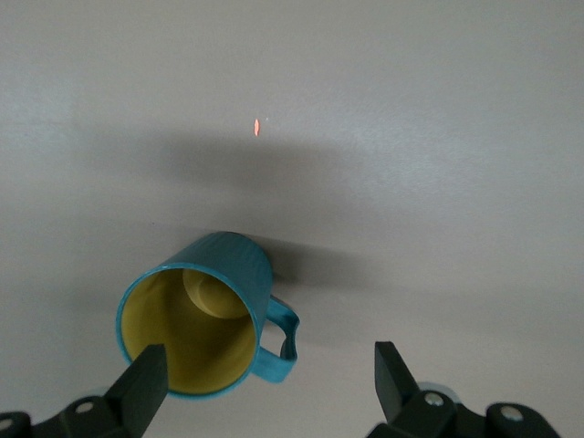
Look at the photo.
1. Seen from the camera, which is farther off, the surface at (33,380) or the surface at (262,130)?
the surface at (33,380)
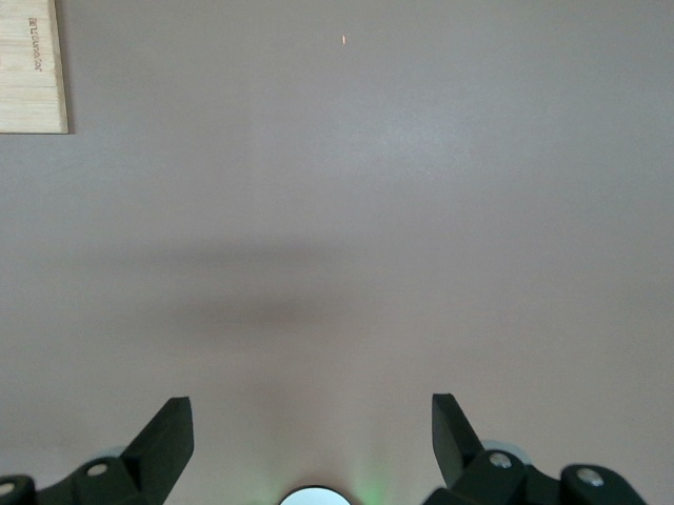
2. Seen from the camera, which is farther off, the surface at (261,416) or the surface at (246,65)?
the surface at (261,416)
